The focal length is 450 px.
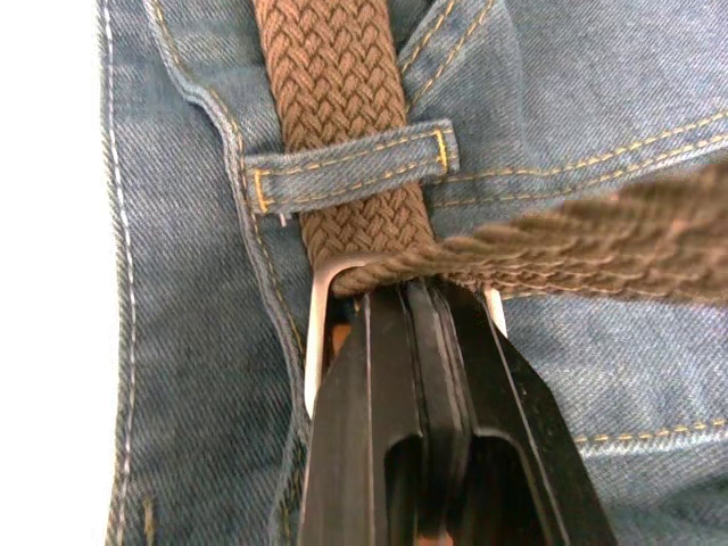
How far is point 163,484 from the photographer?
88 mm

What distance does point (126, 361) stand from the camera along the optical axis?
93 millimetres

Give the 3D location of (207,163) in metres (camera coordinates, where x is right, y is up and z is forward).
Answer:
(-0.038, 0.025, 0.106)

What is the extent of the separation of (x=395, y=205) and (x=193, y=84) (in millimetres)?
57

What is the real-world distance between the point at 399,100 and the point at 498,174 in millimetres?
30

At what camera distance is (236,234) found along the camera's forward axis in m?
0.102

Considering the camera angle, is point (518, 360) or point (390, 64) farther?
point (390, 64)

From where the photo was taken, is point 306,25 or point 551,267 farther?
point 306,25

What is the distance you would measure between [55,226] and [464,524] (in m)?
0.106

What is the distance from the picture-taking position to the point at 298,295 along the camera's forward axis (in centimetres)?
9.8

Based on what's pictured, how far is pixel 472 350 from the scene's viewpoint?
0.065 metres

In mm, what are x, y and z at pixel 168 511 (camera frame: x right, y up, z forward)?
(-39, -48, 86)

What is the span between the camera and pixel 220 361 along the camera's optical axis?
9.5 centimetres

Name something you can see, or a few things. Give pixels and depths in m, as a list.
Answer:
- buckle [324,279]: 0.092 m

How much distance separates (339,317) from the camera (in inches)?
3.51

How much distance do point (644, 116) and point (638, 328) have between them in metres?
0.056

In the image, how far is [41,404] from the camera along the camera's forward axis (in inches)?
3.61

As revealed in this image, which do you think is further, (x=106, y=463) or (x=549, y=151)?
(x=549, y=151)
